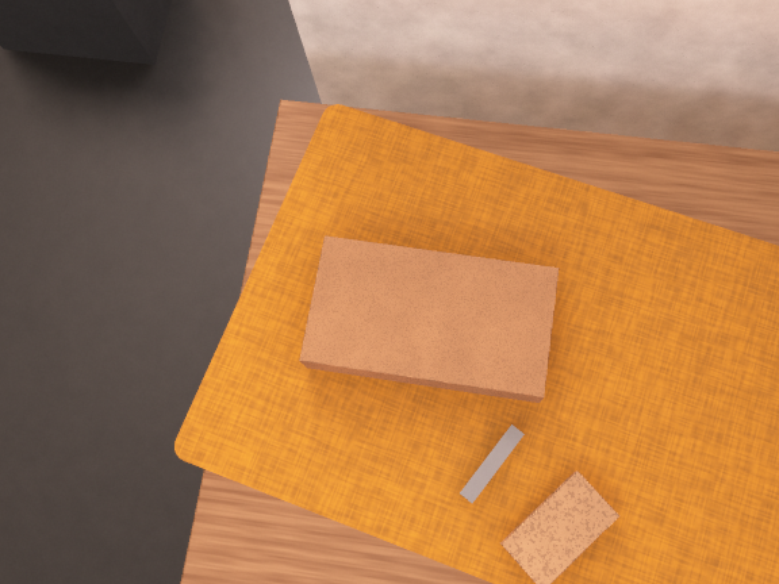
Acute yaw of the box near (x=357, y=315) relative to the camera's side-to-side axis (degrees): 10
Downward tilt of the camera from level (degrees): 74
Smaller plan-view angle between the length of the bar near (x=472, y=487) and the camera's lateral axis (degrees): 51
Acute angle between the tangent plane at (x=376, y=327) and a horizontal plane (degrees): 0
